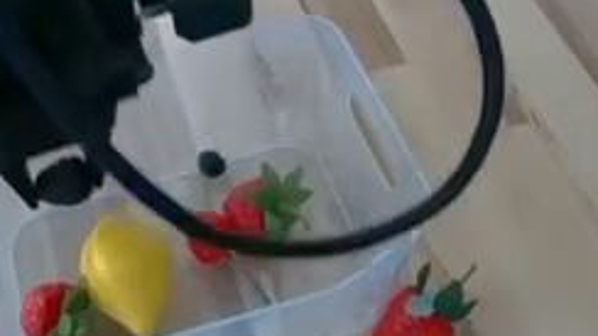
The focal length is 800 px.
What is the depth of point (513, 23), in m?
0.45
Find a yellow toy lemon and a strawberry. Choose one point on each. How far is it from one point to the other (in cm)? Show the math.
Yellow toy lemon: pixel (123, 258), depth ≈ 36.0 cm
Strawberry: pixel (412, 332), depth ≈ 34.4 cm
Difference in the image plane ≈ 13.0 cm
Depth difference = 36.0 − 34.4 = 1.6 cm
Total distance = √(difference in the image plane² + depth difference²) = √(13.0² + 1.6²) = 13.1 cm
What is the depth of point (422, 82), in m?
0.44
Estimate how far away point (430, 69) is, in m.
0.44
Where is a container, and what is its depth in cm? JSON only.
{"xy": [261, 96], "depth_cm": 44.4}
